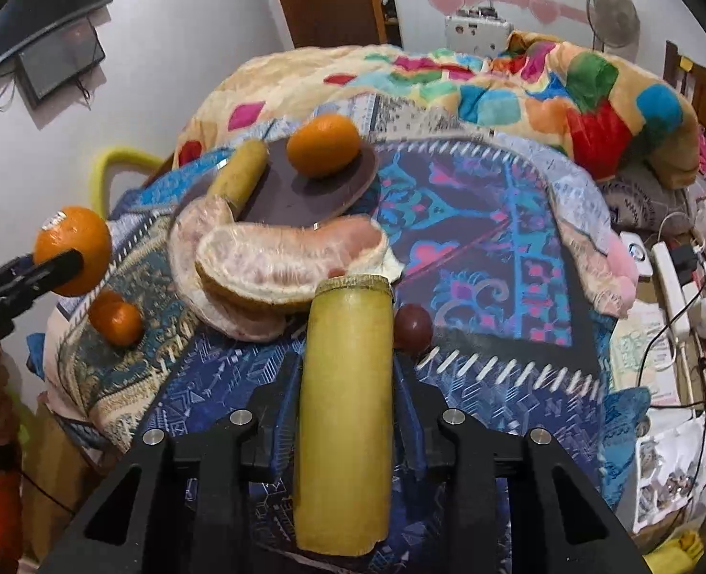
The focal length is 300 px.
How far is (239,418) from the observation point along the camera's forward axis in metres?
0.071

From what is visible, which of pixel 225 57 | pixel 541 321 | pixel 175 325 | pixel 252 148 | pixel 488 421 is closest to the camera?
pixel 488 421

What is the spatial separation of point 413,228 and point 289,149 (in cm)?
12.4

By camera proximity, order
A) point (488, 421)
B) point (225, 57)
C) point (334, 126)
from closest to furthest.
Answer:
point (488, 421)
point (334, 126)
point (225, 57)

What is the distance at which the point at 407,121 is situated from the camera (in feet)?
1.285

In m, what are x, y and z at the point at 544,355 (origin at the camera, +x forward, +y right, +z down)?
(0.125, 0.098, 0.034)

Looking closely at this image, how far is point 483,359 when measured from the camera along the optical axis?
5.22 inches

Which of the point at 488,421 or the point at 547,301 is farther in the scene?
the point at 547,301

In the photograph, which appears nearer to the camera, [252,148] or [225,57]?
[252,148]

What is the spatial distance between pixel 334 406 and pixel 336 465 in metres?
0.019

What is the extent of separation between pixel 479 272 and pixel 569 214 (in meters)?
0.329

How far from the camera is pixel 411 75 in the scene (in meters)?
0.563

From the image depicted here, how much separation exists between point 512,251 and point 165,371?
0.233m

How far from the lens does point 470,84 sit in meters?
0.442

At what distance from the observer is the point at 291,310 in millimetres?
147

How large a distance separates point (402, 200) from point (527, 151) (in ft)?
1.061

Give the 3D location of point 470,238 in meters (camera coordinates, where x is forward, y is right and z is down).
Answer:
(0.181, 0.077, -0.032)

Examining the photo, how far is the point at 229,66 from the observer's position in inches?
58.61

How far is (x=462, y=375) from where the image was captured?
13.0 centimetres

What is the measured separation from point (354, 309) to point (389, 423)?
0.043 meters

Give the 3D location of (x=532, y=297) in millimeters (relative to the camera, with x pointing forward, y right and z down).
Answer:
(146, 101, 5)

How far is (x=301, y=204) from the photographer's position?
226 mm

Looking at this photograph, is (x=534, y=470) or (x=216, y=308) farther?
(x=216, y=308)
